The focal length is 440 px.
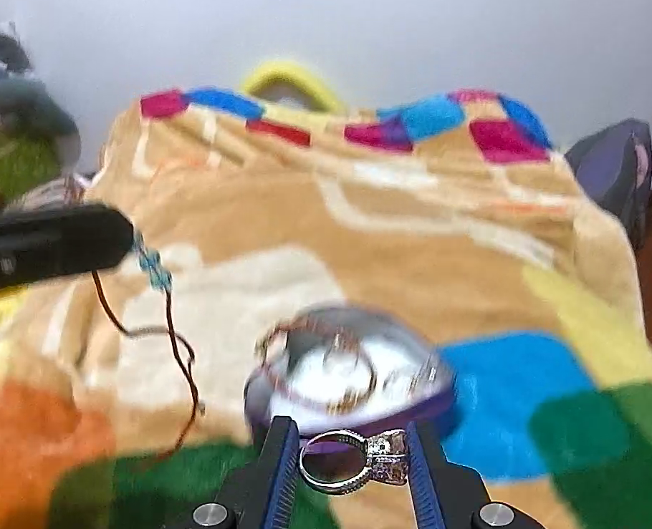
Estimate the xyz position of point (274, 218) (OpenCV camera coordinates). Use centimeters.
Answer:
(-4.4, -3.9, 37.2)

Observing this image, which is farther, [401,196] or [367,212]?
[401,196]

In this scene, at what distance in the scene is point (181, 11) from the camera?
50.35 inches

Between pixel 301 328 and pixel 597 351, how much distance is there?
0.18 metres

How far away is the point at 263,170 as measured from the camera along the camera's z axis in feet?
1.43

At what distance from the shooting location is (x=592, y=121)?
4.188 ft

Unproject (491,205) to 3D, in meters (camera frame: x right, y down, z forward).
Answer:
(0.188, -0.071, 0.481)

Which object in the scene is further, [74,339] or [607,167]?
[607,167]

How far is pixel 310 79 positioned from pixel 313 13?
0.23 m

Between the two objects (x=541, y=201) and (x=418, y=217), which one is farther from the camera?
(x=541, y=201)

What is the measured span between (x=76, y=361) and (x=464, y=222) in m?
0.35

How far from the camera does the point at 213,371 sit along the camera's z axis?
0.26 meters

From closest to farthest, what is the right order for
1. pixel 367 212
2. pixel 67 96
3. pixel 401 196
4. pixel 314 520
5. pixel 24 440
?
pixel 314 520, pixel 24 440, pixel 367 212, pixel 401 196, pixel 67 96

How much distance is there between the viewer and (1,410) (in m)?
0.21

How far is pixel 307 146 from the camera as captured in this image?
27.26 inches

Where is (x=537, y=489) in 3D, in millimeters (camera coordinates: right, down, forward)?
(95, 99, 164)

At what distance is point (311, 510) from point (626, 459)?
0.16 meters

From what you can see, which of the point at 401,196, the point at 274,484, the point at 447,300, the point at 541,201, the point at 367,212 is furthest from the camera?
the point at 541,201

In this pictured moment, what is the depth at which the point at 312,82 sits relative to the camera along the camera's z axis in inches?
53.78

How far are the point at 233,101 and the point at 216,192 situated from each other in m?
0.43

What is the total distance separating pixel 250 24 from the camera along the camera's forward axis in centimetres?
129.3

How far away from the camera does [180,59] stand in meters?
1.39

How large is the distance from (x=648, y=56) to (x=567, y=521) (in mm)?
1583
